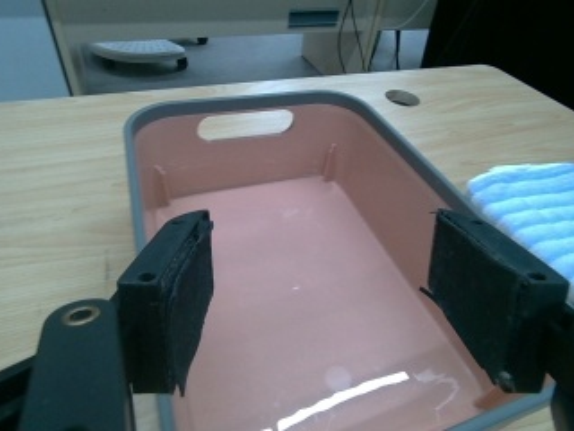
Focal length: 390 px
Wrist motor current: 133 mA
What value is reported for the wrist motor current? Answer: 133 mA
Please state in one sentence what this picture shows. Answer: The picture shows a pink plastic bin with a grey rim on a light wooden table, viewed between the two black fingers of a gripper.
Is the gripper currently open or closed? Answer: The gripper is open.
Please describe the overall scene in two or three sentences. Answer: A pink container with a grey rim rests on a light wood-grain table, with two black gripper fingers in the foreground. A blue and white striped cloth item lies to the right of the container. Behind the table, office furniture, cables and a grey floor are visible.
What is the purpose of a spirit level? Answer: A spirit level is used to check whether a surface is horizontal or vertical.
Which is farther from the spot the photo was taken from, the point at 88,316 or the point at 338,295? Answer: the point at 338,295
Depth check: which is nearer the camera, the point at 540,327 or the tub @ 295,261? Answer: the point at 540,327
